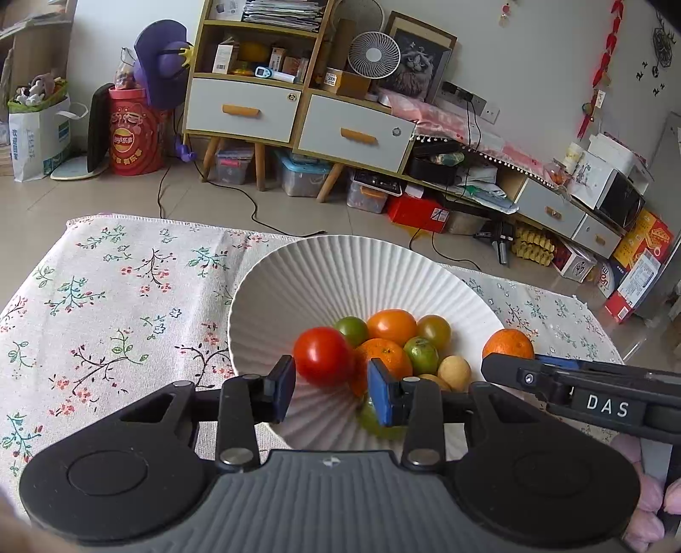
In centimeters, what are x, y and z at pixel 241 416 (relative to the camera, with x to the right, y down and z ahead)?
(-2.4, 3.3, 7.7)

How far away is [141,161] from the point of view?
95.0cm

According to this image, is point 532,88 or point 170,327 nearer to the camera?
point 170,327

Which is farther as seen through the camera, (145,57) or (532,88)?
(532,88)

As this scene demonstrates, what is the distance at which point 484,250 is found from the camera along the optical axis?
123.3 centimetres

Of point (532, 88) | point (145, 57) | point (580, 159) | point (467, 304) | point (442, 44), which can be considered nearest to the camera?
point (467, 304)

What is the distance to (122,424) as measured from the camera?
0.061 metres

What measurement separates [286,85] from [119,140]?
0.639m

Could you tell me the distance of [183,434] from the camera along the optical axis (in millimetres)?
70

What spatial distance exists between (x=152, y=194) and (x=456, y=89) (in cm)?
123.0

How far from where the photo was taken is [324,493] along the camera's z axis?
0.047m

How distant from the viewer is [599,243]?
1253mm

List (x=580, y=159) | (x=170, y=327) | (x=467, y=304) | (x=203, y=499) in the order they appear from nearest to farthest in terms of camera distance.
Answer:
(x=203, y=499), (x=170, y=327), (x=467, y=304), (x=580, y=159)

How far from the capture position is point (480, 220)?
1212mm

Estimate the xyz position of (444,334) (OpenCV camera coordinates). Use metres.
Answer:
(0.081, 0.031, 0.215)

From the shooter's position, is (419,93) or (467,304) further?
(419,93)

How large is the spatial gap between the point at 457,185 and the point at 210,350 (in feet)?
3.688

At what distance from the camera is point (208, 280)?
241 mm

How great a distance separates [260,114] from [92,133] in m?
0.623

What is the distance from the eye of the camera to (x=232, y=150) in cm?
99.9

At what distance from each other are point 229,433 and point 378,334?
159 millimetres

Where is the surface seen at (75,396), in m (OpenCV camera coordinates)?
(-0.159, 0.065, 0.141)

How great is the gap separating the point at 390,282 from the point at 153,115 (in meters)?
1.102
